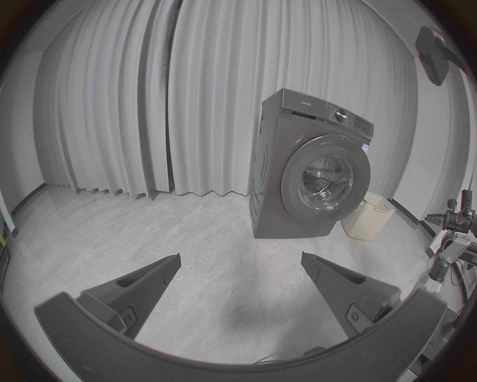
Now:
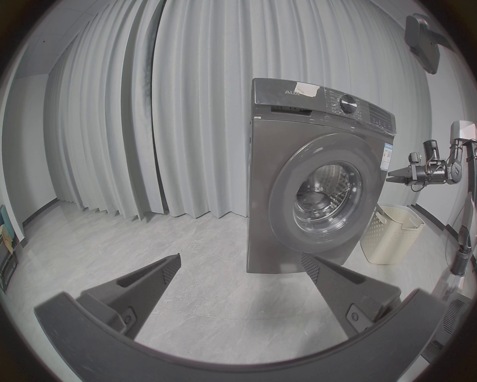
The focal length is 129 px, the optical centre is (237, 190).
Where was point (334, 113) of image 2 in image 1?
[330, 120]
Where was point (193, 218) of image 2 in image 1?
[199, 196]
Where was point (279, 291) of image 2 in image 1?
[281, 251]
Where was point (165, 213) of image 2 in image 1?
[170, 192]
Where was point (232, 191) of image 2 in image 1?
[236, 172]
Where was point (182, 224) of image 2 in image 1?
[188, 201]
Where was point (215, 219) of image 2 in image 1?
[218, 197]
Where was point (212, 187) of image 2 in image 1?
[219, 168]
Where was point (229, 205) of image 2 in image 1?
[232, 185]
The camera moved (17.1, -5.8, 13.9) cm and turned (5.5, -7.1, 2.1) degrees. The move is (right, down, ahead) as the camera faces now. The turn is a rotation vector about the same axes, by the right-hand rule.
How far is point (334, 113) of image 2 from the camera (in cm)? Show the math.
In image 1: (330, 120)
Lens distortion: too large to triangulate
Depth: about 28.7 cm
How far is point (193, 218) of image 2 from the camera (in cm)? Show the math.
In image 1: (199, 196)
Lens distortion: small
Corrected for the turn = (199, 196) rotated by (-5.5, 7.1, -2.1) degrees = (216, 209)
Parallax in x = 216 - 193 = 23 px
Pixels from centre = 216 - 237 = -21 px
Depth = (focal length * move right - pixels from centre * move ahead) / parallax = (129 * 17.1 - (-21) * 13.9) / 23 = (2205.9 - (-291.9)) / 23 = 2497.8 / 23 = 108.6 cm
